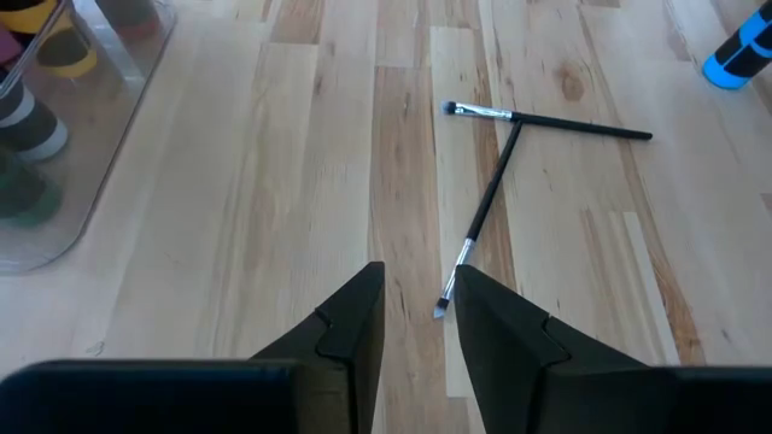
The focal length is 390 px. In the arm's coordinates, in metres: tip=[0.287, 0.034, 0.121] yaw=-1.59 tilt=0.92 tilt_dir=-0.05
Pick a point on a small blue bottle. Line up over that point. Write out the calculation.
Small blue bottle: pixel (741, 58)
Where the gripper would land: (402, 372)
Error right in the image ≈ 0.257 m
Error up in the image ≈ 0.216 m
Image right, in the arm's axes = (cos(yaw), sin(yaw)) = (cos(-1.59), sin(-1.59)) = (-0.019, -1.000)
Image up, in the arm's axes = (-sin(yaw), cos(yaw)) = (1.000, -0.019)
Move = error right × image right + error up × image up = 0.257 × (-0.019, -1.000) + 0.216 × (1.000, -0.019) = (0.211, -0.261) m
Target = tip + move = (0.287, 0.034) + (0.211, -0.261) = (0.498, -0.227) m
Distance to move = √(0.211² + (-0.261)²) = 0.336 m
Already lined up (within 0.02 m)? 0.336 ≥ 0.02, so no
